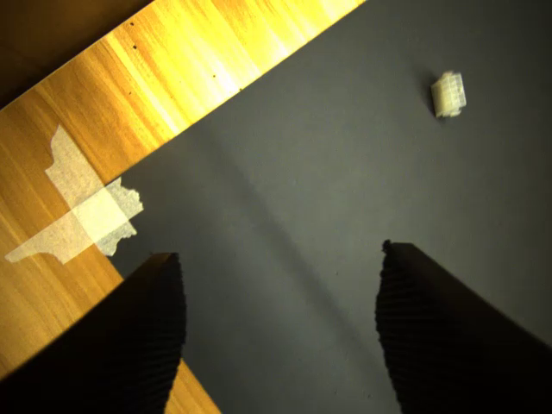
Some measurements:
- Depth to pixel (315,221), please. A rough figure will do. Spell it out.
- fourteen inches
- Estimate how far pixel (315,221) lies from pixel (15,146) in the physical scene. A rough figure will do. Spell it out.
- eight inches
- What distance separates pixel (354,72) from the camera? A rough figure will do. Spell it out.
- fourteen inches
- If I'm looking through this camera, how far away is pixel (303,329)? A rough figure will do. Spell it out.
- fourteen inches
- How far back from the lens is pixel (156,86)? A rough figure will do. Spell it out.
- thirteen inches
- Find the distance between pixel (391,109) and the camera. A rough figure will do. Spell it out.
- fourteen inches
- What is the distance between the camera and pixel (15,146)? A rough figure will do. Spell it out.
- thirteen inches
